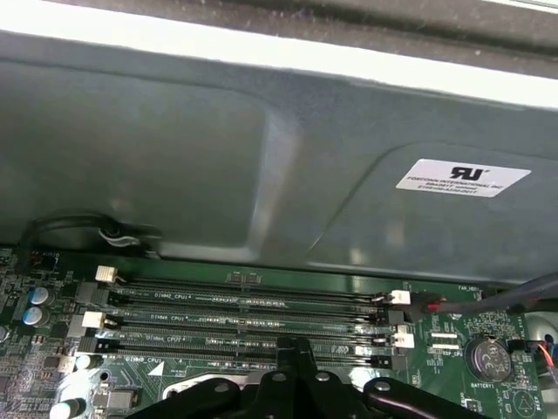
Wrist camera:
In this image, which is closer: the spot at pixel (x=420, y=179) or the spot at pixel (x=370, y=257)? The spot at pixel (x=420, y=179) is nearer the lens.
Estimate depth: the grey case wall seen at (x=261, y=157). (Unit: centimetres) I'd say 9.3 cm.
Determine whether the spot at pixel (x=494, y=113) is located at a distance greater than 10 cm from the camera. No.
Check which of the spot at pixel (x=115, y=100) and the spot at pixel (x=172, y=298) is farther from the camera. The spot at pixel (x=172, y=298).
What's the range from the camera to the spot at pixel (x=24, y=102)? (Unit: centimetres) Roughly 7.7 cm from the viewpoint.
